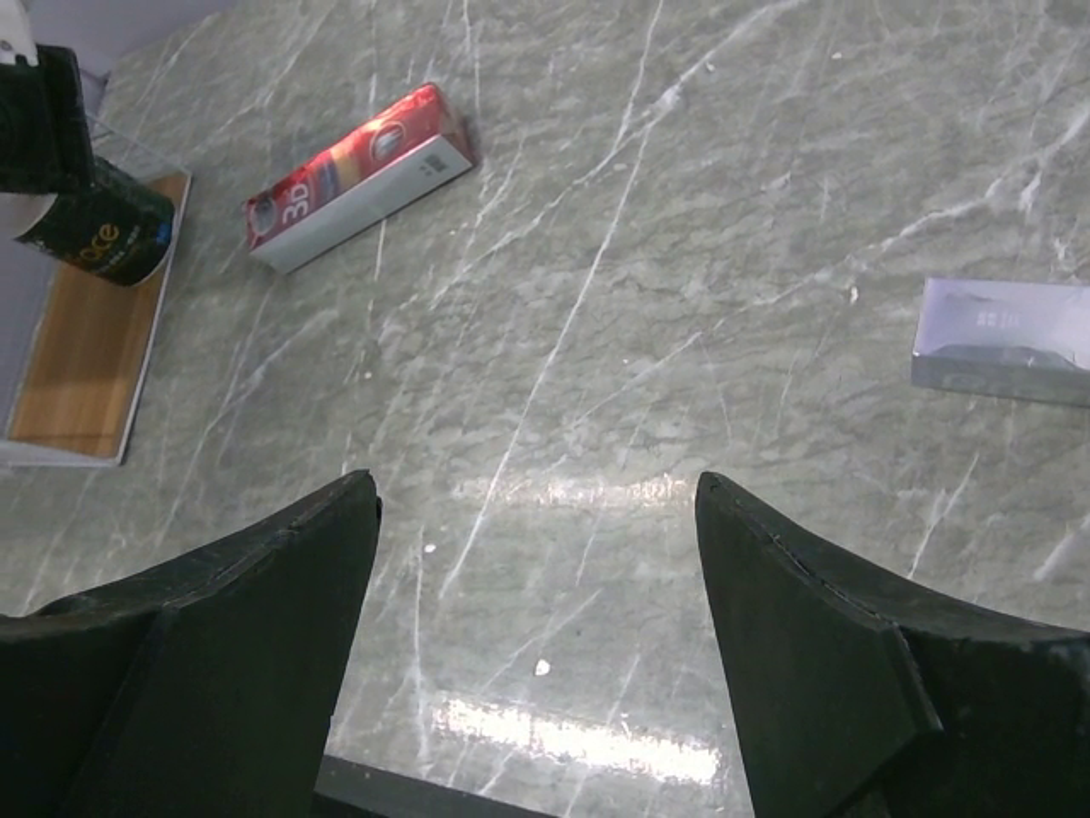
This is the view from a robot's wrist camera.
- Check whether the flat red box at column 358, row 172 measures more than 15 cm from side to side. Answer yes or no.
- no
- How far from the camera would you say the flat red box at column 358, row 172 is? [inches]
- 19.6 in
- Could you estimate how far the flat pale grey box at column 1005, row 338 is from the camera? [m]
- 0.275 m
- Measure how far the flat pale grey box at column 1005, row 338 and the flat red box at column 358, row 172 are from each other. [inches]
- 16.9 in
